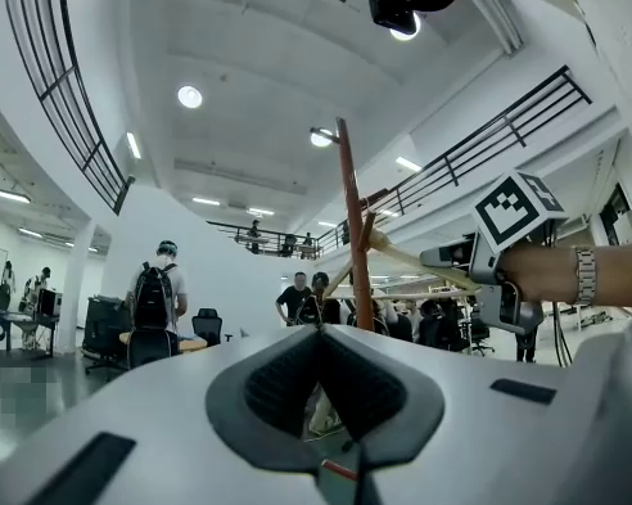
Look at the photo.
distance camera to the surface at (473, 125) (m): 2.85
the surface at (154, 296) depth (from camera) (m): 1.28
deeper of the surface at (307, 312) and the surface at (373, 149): surface at (373, 149)
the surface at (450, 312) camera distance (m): 2.73
